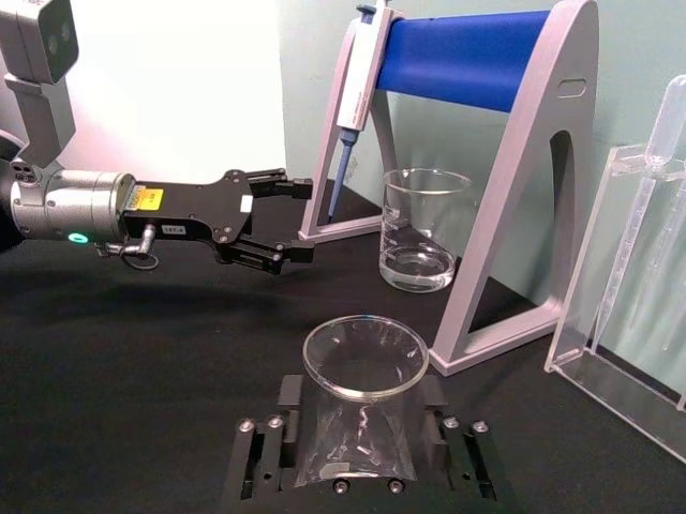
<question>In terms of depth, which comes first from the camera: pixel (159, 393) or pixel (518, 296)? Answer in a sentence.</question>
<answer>Comparing pixel (159, 393) with pixel (518, 296), the nearer to the camera is pixel (159, 393).</answer>
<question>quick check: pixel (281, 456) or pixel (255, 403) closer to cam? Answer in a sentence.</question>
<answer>Between pixel (281, 456) and pixel (255, 403), the one that comes first in depth is pixel (281, 456).</answer>
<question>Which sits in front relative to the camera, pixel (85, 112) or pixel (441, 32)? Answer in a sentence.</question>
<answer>Checking pixel (85, 112) against pixel (441, 32), the one with less depth is pixel (441, 32).</answer>
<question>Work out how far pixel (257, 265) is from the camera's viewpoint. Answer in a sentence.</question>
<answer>The distance between the lens and pixel (257, 265) is 32.4 centimetres.</answer>
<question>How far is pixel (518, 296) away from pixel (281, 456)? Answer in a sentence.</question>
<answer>The distance separating pixel (518, 296) and pixel (281, 456) is roughly 39.7 centimetres.</answer>
